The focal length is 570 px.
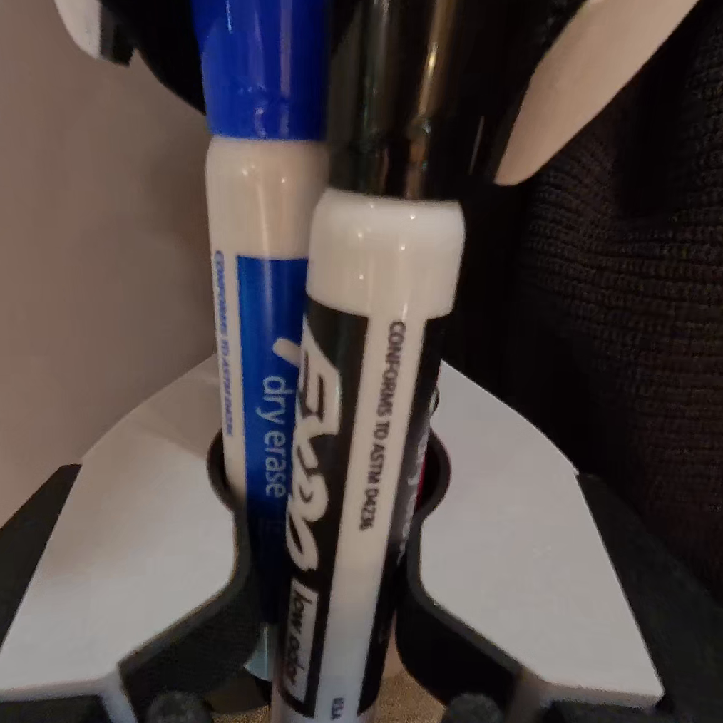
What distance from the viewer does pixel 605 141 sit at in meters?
0.239

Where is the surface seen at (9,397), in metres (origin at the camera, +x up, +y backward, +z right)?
(-0.010, -0.141, -0.089)

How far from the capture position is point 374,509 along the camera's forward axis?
7.2 centimetres

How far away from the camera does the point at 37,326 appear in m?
0.141

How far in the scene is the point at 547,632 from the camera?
0.067 m

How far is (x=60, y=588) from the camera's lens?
0.069m

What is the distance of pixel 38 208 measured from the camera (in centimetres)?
13.6

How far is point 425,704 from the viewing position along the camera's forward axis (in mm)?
253

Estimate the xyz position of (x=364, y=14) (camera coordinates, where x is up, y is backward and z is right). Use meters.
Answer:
(0.030, -0.054, 0.000)

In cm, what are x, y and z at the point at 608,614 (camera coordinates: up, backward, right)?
(-3.1, -7.0, 3.0)

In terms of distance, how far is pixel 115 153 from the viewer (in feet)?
0.465

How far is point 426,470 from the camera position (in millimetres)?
105
